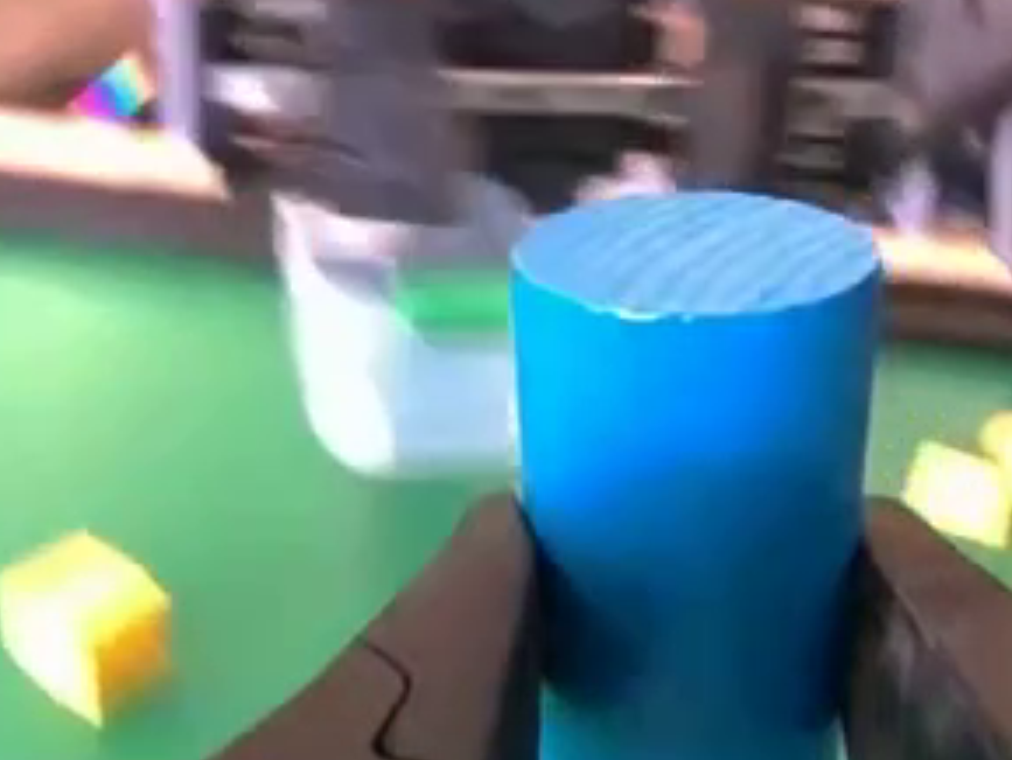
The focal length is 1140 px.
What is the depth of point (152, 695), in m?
0.341
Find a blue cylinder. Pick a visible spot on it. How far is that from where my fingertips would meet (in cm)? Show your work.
Where the fingertips would meet: at (677, 563), depth ~ 11.0 cm
Blue cylinder: at (695, 548), depth ~ 8.6 cm
Forward = object depth - fingertip depth = 8.6 - 11.0 = -2.4 cm
Right of the fingertips ~ -0.1 cm
Down from the fingertips ~ -0.5 cm
Straight-line distance = sqrt(forward**2 + right**2 + down**2) = sqrt((-2.4)**2 + (-0.1)**2 + (-0.5)**2) = 2.5 cm
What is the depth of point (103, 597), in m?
0.332
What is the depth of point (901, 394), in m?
0.573
